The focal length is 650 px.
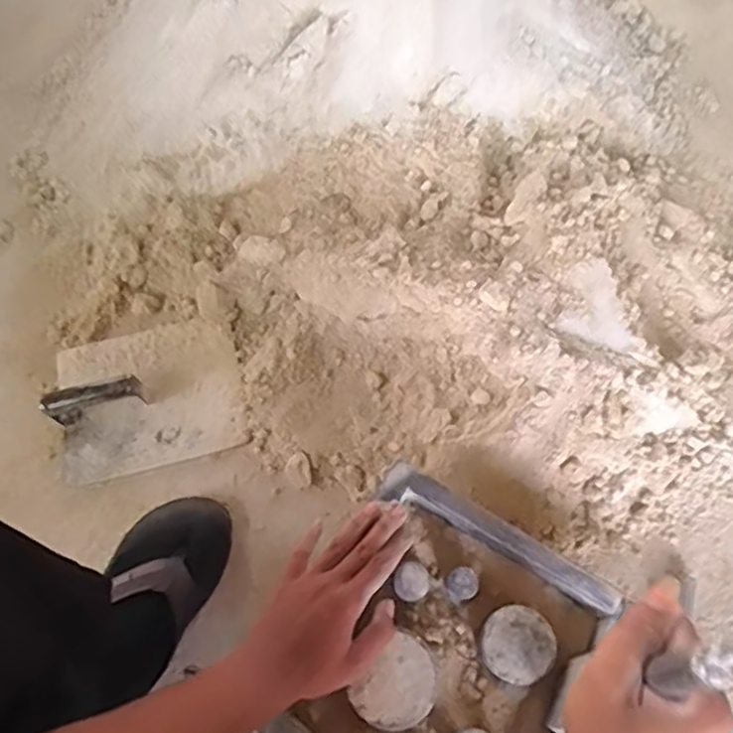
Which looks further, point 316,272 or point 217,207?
point 217,207

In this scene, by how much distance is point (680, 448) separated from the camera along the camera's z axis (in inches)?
26.26

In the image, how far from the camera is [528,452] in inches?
25.03

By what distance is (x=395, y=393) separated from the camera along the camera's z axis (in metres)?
0.709

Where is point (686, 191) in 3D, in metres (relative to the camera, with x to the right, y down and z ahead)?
(0.412, -0.225, 0.830)

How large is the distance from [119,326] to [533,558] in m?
0.532

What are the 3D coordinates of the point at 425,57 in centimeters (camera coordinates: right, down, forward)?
(6.7, -35.0, 73.0)

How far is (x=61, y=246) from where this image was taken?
0.808 meters

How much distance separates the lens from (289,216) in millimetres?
768

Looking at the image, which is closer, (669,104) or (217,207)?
(217,207)

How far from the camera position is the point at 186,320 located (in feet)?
2.503

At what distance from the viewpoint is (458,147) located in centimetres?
78.2

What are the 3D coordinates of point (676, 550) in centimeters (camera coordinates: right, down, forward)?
(31.3, 18.6, 65.2)

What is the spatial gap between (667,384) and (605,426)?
0.087m

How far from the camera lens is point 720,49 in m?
0.937

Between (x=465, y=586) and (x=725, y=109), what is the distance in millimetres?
760

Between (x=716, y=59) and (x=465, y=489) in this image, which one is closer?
(x=465, y=489)

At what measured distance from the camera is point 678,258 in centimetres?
74.4

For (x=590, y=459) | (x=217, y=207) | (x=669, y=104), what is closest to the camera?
(x=590, y=459)

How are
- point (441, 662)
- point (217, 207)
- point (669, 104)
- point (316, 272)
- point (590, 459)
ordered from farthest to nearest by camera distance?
point (669, 104) > point (217, 207) > point (316, 272) > point (590, 459) > point (441, 662)

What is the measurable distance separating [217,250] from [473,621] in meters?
0.506

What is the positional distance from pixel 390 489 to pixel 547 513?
0.591 ft

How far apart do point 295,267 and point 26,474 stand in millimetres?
375
